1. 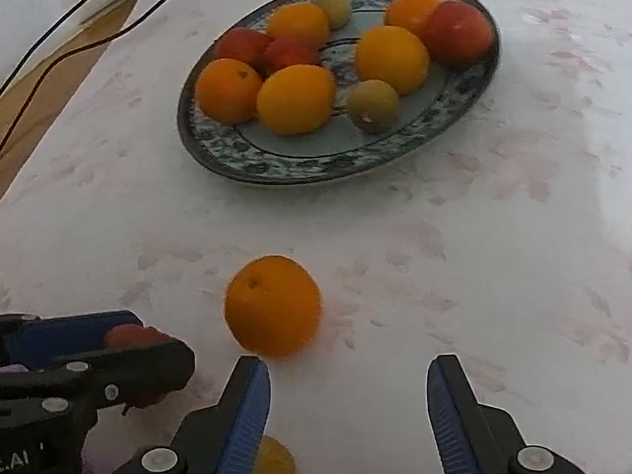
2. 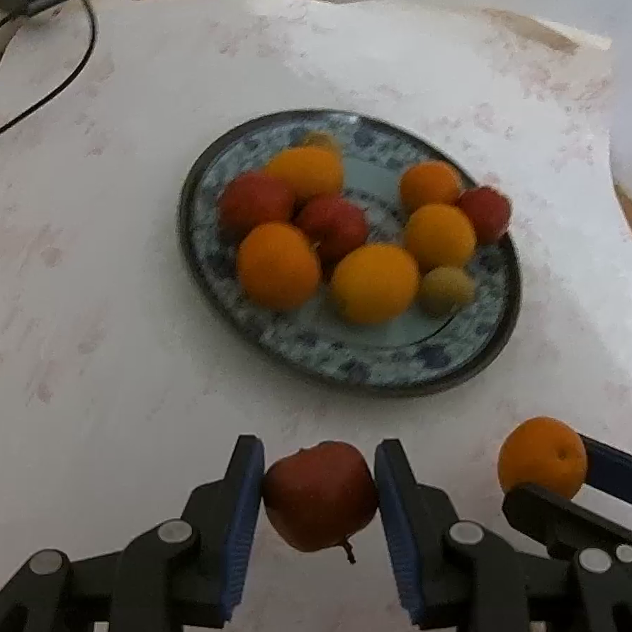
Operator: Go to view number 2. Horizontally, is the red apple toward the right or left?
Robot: right
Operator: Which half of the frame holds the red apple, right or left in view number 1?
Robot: right
